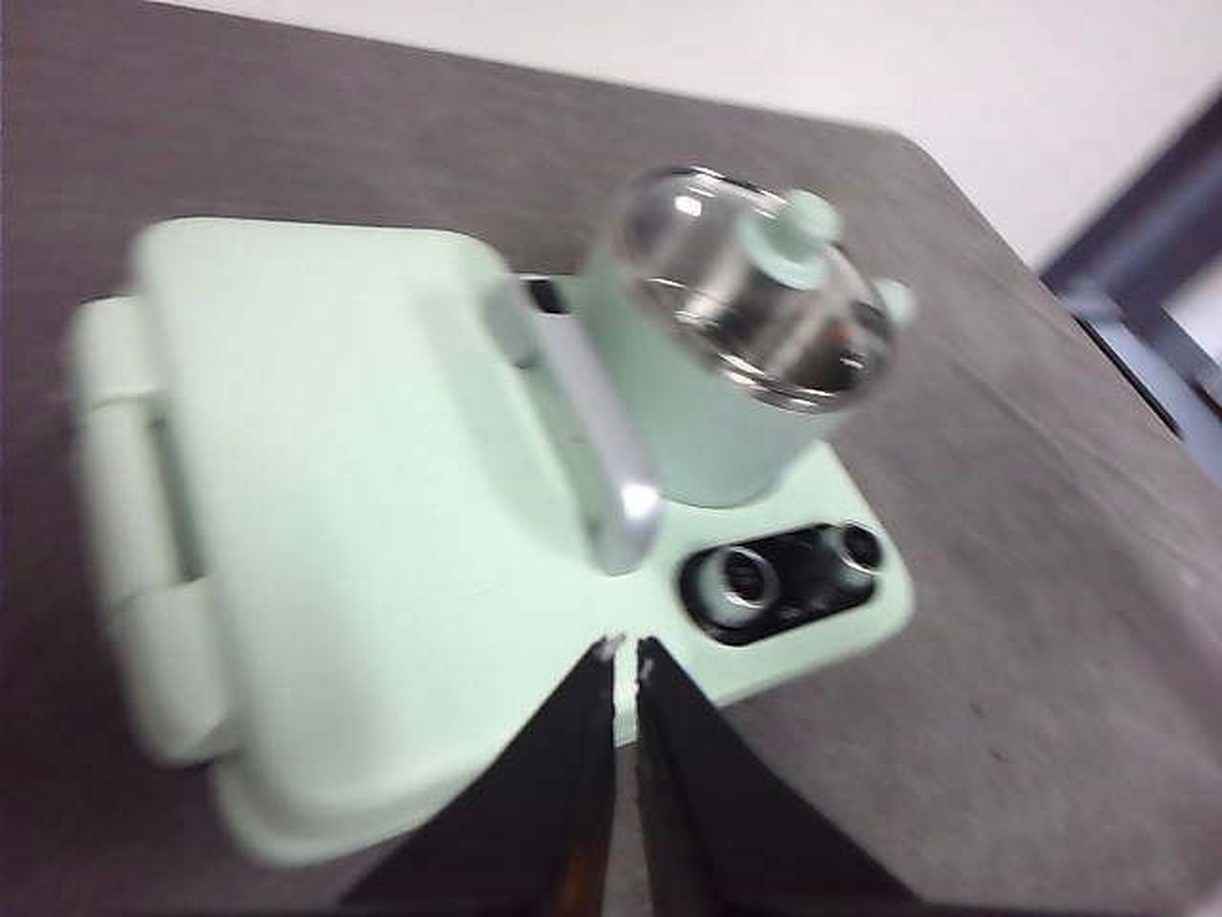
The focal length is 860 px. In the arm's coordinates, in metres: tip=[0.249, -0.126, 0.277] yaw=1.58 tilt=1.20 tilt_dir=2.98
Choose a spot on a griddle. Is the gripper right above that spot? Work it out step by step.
Griddle: pixel (346, 497)
Where the gripper would land: below the picture
Error right in the picture ≈ -0.047 m
Error up in the picture ≈ 0.149 m
Picture right, in the arm's axes = (cos(yaw), sin(yaw)) = (cos(1.58), sin(1.58)) = (-0.009, 1.000)
Picture up, in the arm's axes = (-sin(yaw), cos(yaw)) = (-1.000, -0.009)
Move = error right · picture right + error up · picture up = -0.047 · (-0.009, 1.000) + 0.149 · (-1.000, -0.009) = (-0.149, -0.048) m
Goal = tip + move = (0.249, -0.126) + (-0.149, -0.048) = (0.100, -0.174) m
Distance to move = √((-0.149)² + (-0.048)²) = 0.157 m
Lined up (within 0.02 m)? 0.157 ≥ 0.02, so no
